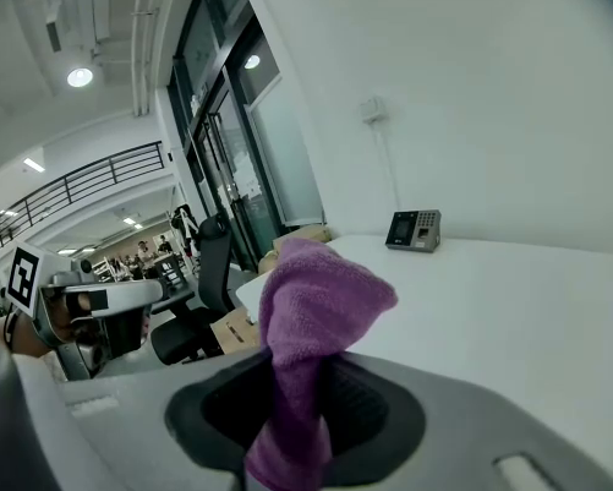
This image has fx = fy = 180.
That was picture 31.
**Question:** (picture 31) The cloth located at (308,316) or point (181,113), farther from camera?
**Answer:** Point (181,113).

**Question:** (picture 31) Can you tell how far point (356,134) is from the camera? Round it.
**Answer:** About 2 feet.

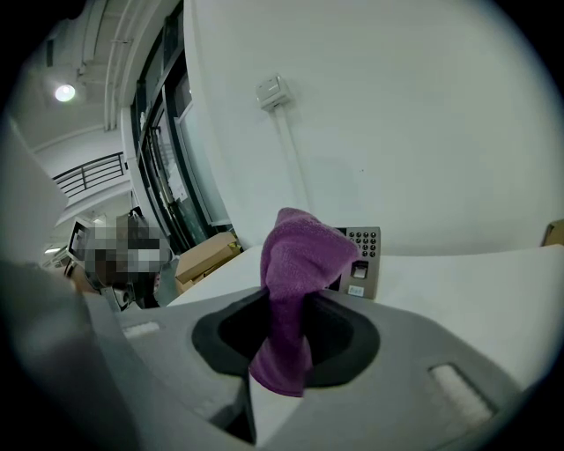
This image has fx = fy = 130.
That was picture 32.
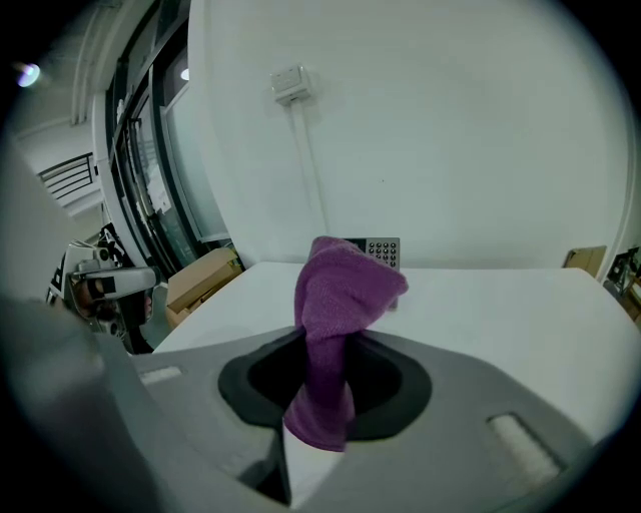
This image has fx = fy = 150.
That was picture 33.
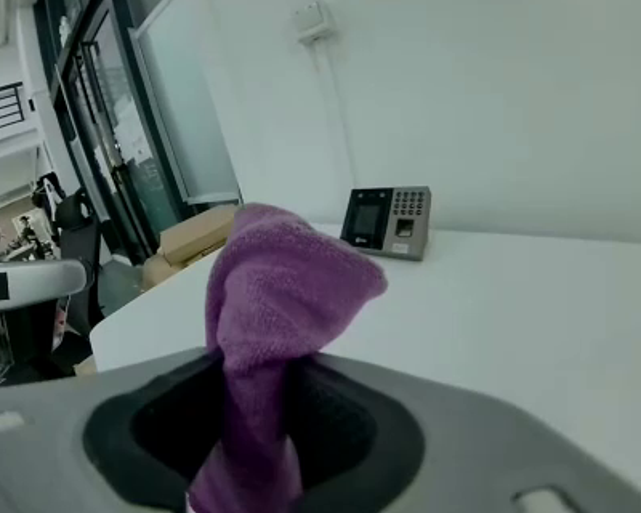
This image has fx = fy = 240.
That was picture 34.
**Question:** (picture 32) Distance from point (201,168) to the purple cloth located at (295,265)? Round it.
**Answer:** About 5 feet.

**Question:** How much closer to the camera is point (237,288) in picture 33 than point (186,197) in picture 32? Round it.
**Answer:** 3 feet.

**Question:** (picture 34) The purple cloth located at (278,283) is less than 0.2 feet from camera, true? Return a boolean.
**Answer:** False

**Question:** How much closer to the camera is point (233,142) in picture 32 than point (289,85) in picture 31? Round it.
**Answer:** 1 foot.

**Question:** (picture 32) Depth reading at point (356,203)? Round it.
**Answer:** About 1 foot.

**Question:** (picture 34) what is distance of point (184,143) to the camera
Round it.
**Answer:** About 4 feet.

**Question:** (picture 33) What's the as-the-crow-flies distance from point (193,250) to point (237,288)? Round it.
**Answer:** About 4 feet.

